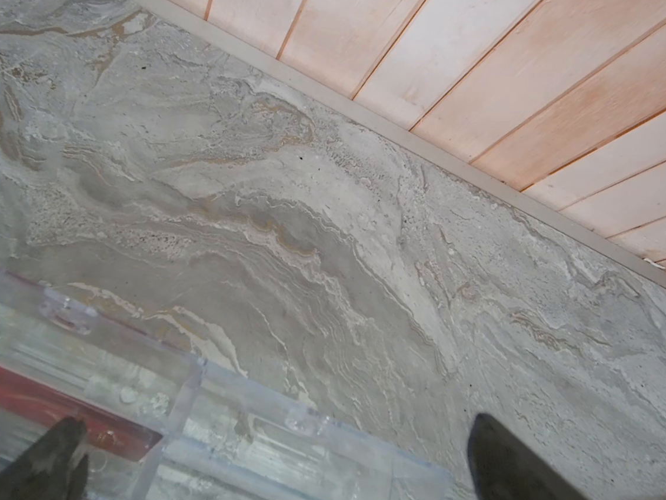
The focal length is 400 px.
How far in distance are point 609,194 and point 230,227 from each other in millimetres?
362

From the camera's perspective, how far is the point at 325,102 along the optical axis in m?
0.334

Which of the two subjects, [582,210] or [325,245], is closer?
[325,245]

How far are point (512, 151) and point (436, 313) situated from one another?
0.571 feet

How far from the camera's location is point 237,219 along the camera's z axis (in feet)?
0.852

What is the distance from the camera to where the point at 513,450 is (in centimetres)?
8.9

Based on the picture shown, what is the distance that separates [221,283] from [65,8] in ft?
0.698

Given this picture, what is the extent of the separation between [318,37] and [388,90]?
7.7 centimetres

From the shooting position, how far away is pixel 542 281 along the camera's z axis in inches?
14.96

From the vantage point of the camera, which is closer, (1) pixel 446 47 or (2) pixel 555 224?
(1) pixel 446 47

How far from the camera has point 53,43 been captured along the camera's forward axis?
0.232 meters

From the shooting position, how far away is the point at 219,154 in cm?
26.7

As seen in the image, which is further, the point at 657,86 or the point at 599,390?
the point at 599,390

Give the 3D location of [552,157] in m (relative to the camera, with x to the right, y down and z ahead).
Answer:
(0.196, -0.081, 0.386)

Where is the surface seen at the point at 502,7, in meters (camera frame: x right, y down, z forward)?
(0.119, -0.162, 0.287)

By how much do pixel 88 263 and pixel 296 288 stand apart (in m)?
0.127

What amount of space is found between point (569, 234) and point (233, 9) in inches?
14.81

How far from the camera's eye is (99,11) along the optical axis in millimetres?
254

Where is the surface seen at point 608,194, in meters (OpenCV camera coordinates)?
(0.255, -0.052, 0.409)

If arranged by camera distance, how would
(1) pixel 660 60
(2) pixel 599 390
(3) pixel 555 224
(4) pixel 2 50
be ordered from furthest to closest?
(3) pixel 555 224, (2) pixel 599 390, (1) pixel 660 60, (4) pixel 2 50

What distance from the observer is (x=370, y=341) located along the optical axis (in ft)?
0.919

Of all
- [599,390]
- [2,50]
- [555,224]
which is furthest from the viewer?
[555,224]

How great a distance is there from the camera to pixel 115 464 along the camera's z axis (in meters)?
0.191
